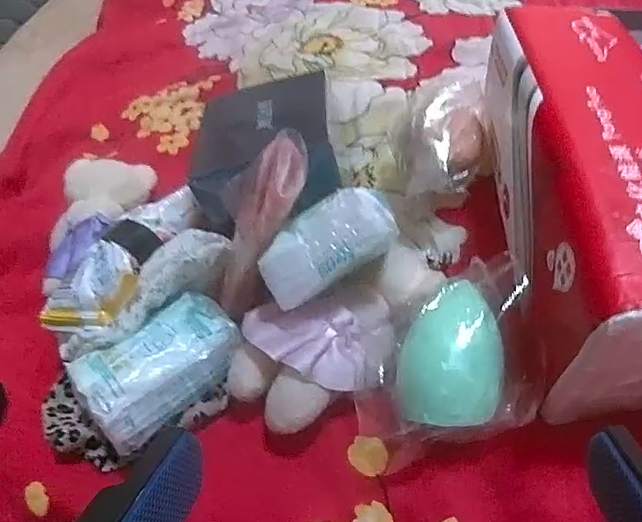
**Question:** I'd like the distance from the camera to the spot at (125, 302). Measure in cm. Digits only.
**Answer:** 22.8

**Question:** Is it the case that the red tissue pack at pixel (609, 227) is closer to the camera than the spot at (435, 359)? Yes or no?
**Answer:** yes

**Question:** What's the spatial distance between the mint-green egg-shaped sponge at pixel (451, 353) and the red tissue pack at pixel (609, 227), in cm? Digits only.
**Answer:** 7.1

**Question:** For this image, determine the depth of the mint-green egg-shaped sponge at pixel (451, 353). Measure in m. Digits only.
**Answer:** 0.177

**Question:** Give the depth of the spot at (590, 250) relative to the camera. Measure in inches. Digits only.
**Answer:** 5.5

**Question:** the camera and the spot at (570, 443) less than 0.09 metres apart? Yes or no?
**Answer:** no

